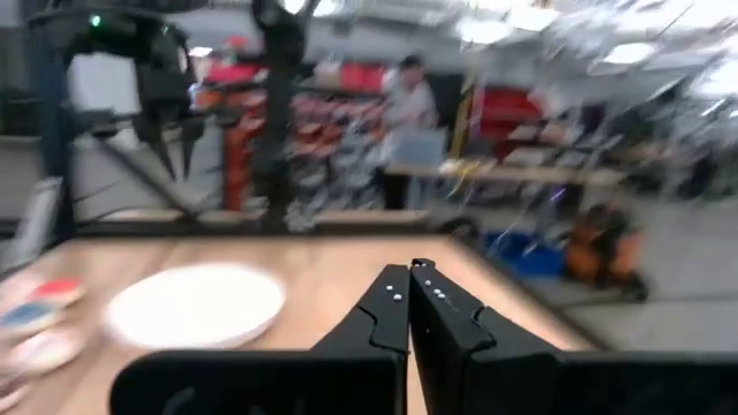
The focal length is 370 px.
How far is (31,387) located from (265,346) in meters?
0.20

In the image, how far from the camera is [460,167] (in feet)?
7.82

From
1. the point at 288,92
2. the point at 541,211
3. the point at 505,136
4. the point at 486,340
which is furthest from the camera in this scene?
the point at 505,136

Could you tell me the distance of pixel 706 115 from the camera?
3609mm

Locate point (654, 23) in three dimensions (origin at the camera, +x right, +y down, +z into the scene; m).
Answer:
(2.777, -1.822, 3.623)

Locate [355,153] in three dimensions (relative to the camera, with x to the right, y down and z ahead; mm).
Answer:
(-102, -364, 2457)

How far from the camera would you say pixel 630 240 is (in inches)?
96.47

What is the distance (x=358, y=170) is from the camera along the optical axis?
8.078 feet

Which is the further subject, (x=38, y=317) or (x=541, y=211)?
(x=541, y=211)

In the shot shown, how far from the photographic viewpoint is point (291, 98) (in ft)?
2.27

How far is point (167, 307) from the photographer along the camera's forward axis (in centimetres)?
43.9

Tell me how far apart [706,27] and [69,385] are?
200.63 inches

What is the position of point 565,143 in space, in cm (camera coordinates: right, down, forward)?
(191.9, -65.0, 366.3)

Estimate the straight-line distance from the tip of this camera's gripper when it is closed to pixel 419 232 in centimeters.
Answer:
71.7

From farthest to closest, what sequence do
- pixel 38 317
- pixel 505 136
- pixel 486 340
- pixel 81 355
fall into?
pixel 505 136 → pixel 38 317 → pixel 81 355 → pixel 486 340

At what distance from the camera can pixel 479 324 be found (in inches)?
2.64

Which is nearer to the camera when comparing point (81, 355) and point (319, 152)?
point (81, 355)

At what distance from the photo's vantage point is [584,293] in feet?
8.04

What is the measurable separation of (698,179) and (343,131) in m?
3.70

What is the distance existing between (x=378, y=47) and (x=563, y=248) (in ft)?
8.68

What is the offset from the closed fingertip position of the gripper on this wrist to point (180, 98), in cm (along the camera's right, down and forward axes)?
(-24.1, -15.3, 33.9)

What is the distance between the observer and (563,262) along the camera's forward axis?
2633mm

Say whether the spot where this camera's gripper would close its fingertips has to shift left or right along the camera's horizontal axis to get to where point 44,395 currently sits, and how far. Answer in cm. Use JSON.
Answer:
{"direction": "left", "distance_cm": 28.5}

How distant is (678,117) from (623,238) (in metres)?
2.14

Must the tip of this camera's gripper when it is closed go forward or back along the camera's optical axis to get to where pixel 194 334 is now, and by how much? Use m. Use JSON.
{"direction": "forward", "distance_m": 0.288}

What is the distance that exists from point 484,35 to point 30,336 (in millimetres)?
4194

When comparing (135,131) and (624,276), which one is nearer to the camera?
(135,131)
